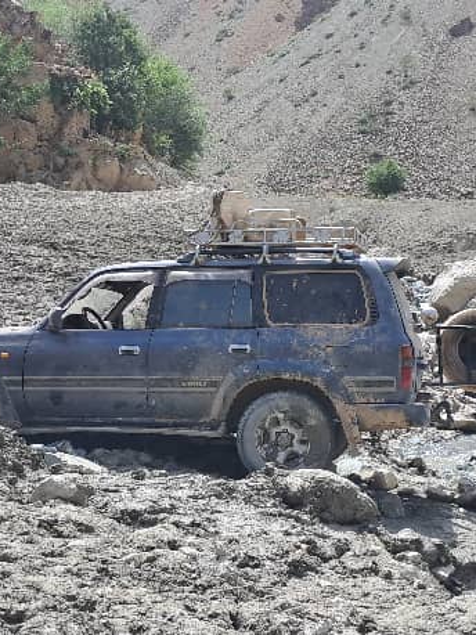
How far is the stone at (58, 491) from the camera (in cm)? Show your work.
Edges: (33, 487), (94, 492)
Actual size ≈ 37.1 cm
Apparent size = √((94 - 33)² + (492 - 487)²) = 61 px
Focal length ≈ 1200 px
Depth = focal length · actual size / apparent size = 1200 · 37.1 / 61 = 729.8 cm
